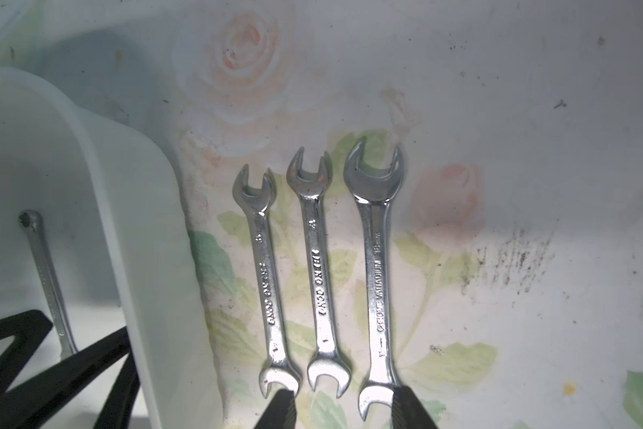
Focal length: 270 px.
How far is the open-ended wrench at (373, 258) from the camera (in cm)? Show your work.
Actual span ~ 14.4 cm
Edge pixels: (373, 169), (373, 402)
Span in pixels = 402 - 169 = 233 px
Depth = focal length * actual span / span in pixels = 270 * 14.4 / 233 = 16.7 cm
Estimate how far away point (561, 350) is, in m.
0.162
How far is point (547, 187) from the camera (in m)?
0.151
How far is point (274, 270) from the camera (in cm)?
18.3
